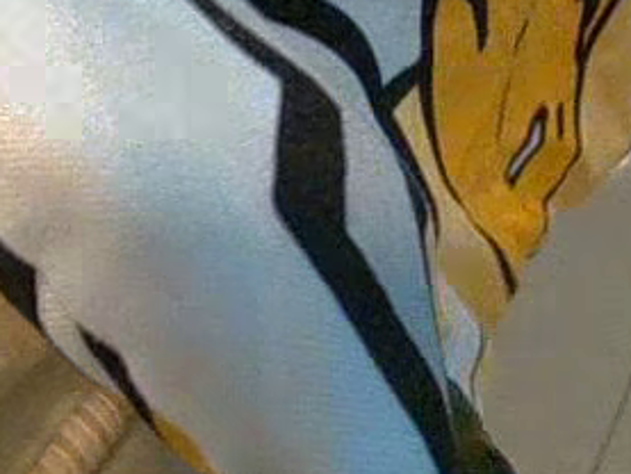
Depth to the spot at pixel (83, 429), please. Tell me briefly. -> From the lens, the spot at pixel (83, 429) is about 96 millimeters away.
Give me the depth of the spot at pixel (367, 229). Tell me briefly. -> The camera is separated from the spot at pixel (367, 229) by 60 millimeters.
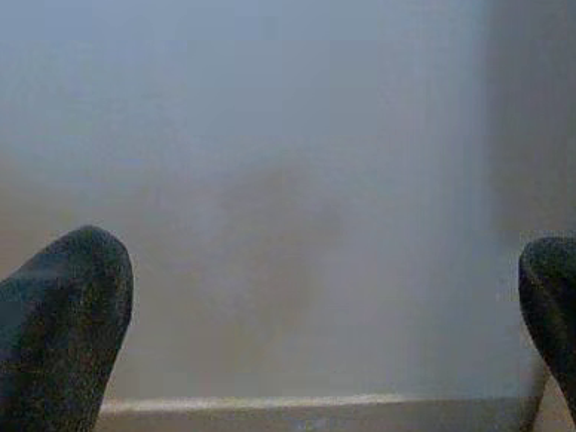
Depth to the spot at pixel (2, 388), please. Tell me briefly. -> From the lens, the spot at pixel (2, 388) is about 61 millimeters away.
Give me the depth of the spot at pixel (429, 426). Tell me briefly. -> The camera is separated from the spot at pixel (429, 426) by 834 millimeters.
